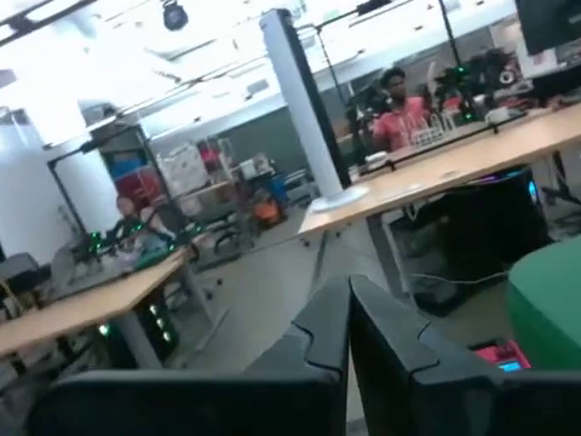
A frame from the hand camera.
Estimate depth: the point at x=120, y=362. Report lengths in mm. 2865 millimeters
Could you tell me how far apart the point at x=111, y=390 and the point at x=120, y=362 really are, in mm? 3240 millimeters
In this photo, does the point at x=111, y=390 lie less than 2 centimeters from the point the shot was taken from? Nope
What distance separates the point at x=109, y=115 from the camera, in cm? 522.0 centimeters
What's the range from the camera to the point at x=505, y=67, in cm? 300.6 centimeters
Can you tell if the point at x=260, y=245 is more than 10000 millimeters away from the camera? Nope
